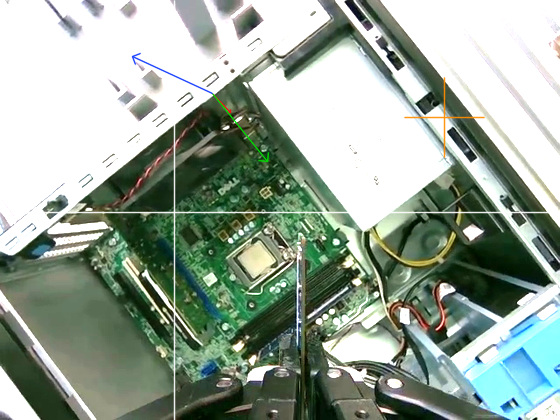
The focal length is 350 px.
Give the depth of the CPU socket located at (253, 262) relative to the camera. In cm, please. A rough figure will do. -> approx. 38 cm
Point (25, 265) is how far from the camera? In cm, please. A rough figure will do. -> approx. 31 cm
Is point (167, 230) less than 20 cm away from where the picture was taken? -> no
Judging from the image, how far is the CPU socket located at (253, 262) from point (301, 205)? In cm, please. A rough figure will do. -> approx. 8 cm
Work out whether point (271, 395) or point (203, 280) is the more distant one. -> point (203, 280)
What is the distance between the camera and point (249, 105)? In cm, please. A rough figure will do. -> approx. 31 cm
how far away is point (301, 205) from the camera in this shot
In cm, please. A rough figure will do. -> approx. 39 cm
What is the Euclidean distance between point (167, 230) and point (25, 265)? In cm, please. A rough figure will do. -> approx. 13 cm
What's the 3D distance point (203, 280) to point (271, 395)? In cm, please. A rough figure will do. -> approx. 30 cm
